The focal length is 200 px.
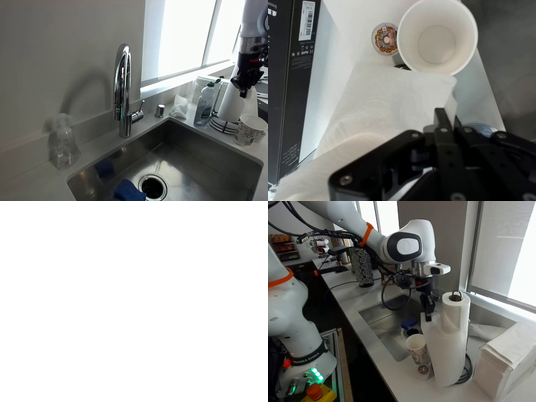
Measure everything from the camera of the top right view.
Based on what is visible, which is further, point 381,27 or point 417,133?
point 381,27

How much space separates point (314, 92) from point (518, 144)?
16.42 inches

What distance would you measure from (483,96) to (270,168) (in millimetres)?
475

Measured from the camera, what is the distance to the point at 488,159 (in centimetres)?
9.2

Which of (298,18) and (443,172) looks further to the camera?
(298,18)

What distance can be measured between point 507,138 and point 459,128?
0.027m

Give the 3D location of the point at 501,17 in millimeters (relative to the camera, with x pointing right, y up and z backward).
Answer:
(226, 187, -459)

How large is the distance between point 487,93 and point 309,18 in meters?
0.332

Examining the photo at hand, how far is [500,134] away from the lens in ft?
0.396

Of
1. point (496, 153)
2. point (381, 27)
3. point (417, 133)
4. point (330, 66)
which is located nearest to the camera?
point (496, 153)

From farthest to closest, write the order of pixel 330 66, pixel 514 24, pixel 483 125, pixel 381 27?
pixel 514 24
pixel 330 66
pixel 483 125
pixel 381 27

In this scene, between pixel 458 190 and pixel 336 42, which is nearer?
pixel 458 190

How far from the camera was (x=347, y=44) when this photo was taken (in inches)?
15.17

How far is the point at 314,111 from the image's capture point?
0.462 m

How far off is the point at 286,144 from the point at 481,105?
0.407 m

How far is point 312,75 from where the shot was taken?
0.427 meters

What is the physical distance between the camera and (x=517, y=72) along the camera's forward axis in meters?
0.502

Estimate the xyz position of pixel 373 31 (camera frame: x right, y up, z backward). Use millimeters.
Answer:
(-44, 108, -321)

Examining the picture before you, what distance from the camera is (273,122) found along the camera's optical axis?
0.408 metres

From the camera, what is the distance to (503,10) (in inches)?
17.85

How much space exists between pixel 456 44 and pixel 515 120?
0.348m

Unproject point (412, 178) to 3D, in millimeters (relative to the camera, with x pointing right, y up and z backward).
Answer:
(6, -46, -119)

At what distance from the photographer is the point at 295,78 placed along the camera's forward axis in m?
0.383
